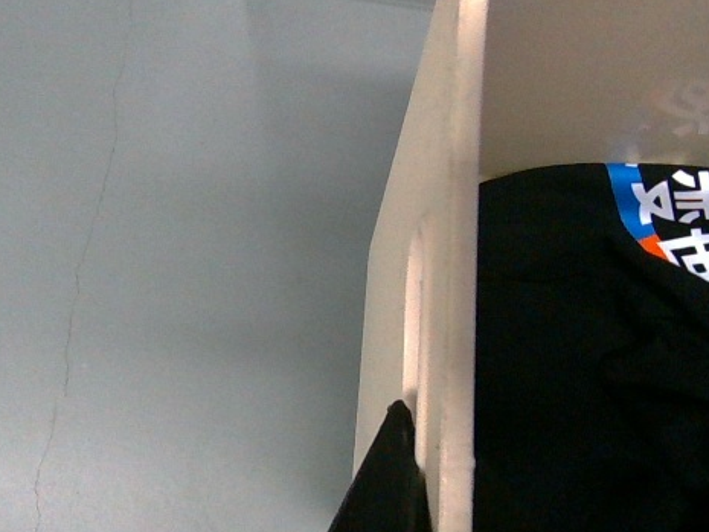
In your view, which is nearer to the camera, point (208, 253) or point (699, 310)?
point (699, 310)

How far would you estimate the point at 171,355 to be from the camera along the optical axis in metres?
0.324

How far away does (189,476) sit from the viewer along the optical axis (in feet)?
1.012

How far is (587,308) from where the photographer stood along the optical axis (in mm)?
259

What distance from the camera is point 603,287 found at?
0.263 meters

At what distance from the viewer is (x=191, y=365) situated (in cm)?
32.3

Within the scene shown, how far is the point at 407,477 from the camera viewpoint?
7.6cm

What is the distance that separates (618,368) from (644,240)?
0.058 m

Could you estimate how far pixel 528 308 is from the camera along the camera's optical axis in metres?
0.259

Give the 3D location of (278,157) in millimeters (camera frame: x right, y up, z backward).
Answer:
(-44, 62, -354)

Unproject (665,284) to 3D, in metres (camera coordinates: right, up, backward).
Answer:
(0.132, -0.008, -0.259)

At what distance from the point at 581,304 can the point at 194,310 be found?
198mm

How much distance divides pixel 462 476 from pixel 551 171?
22.7 centimetres

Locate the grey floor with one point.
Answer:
(92, 238)

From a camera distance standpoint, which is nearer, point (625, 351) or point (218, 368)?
point (625, 351)

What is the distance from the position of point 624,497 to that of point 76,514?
10.25 inches

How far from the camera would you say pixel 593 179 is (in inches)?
10.60
